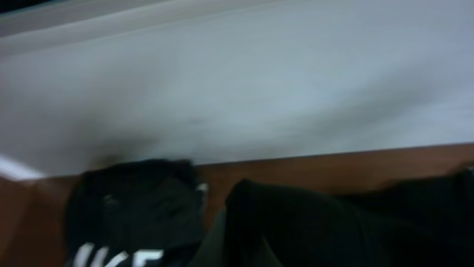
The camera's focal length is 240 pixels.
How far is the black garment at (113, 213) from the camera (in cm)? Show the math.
Actual size ~ 24.4 cm
Edges: (66, 213), (201, 213)
Apparent size = 201 - 66 = 135 px
Depth = focal length * actual size / apparent size = 240 * 24.4 / 135 = 43.4 cm
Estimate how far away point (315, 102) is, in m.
0.39
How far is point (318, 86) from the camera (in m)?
0.36
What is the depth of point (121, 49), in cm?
30.3
